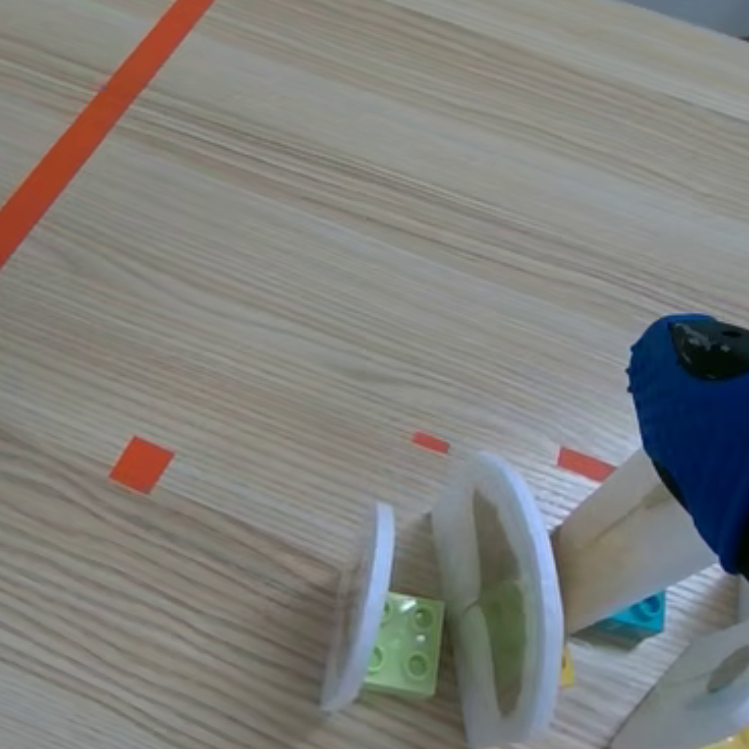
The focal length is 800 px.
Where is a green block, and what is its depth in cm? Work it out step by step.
Location: (404, 656)
Opposite edges: (398, 695), (415, 597)
Apparent size = √((415 - 398)² + (695 - 597)²) = 99 px
True size ≈ 3.4 cm
Distance from the camera = focal length · true size / apparent size = 800 · 3.4 / 99 = 27.5 cm
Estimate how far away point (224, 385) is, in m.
0.346
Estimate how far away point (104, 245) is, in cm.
37.6
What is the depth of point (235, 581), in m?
0.305
